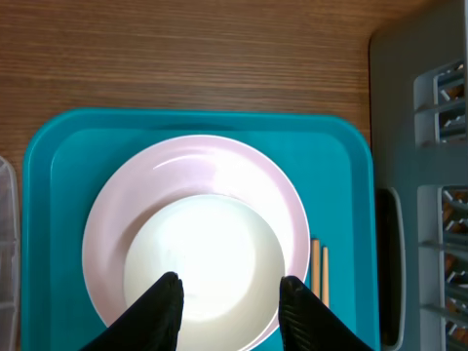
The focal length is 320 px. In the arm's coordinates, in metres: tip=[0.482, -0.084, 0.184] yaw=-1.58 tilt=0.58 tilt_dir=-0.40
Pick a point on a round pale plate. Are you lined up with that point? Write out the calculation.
Round pale plate: pixel (195, 165)
Going straight down, the gripper lands at: (179, 231)
Offset right in the picture: about 0.011 m
Offset up in the picture: about 0.055 m
Picture right, in the arm's axes = (cos(yaw), sin(yaw)) = (cos(-1.58), sin(-1.58)) = (-0.009, -1.000)
Picture up, in the arm's axes = (-sin(yaw), cos(yaw)) = (1.000, -0.009)
Move = offset right * picture right + offset up * picture up = 0.011 * (-0.009, -1.000) + 0.055 * (1.000, -0.009) = (0.055, -0.011) m
New position = tip + move = (0.482, -0.084) + (0.055, -0.011) = (0.537, -0.095) m
Length of the move = sqrt(0.055^2 + (-0.011)^2) = 0.056 m
Lined up (within 0.02 m)? 0.056 >= 0.02, so no
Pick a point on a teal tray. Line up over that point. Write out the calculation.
Teal tray: pixel (87, 141)
Going straight down, the gripper lands at: (179, 231)
Offset right in the picture: about -0.076 m
Offset up in the picture: about 0.073 m
Picture right, in the arm's axes = (cos(yaw), sin(yaw)) = (cos(-1.58), sin(-1.58)) = (-0.009, -1.000)
Picture up, in the arm's axes = (-sin(yaw), cos(yaw)) = (1.000, -0.009)
Move = offset right * picture right + offset up * picture up = -0.076 * (-0.009, -1.000) + 0.073 * (1.000, -0.009) = (0.074, 0.075) m
New position = tip + move = (0.482, -0.084) + (0.074, 0.075) = (0.556, -0.009) m
Length of the move = sqrt(0.074^2 + 0.075^2) = 0.105 m
Lined up before moving (within 0.02 m)? 0.105 >= 0.02, so no
